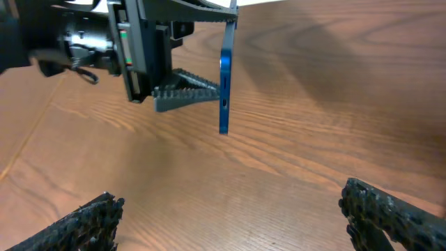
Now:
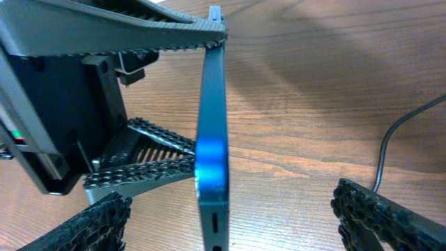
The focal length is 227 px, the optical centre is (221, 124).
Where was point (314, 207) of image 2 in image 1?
hidden
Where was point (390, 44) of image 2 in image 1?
out of view
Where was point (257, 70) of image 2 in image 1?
[327, 86]
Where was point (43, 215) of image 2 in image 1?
[105, 175]
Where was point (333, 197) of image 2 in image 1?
on the gripper
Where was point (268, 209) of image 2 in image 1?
[315, 220]
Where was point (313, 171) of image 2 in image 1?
hidden
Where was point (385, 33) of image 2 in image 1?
out of view
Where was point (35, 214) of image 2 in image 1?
[98, 172]
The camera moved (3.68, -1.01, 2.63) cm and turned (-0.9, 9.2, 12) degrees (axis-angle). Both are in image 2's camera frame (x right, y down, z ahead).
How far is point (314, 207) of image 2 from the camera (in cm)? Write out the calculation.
Match in image 1: hidden, so can't triangulate
Depth by eye ≈ 26.4 cm
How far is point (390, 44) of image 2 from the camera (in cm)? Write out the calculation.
Match in image 1: out of view, so can't triangulate
Depth by eye ≈ 28.4 cm
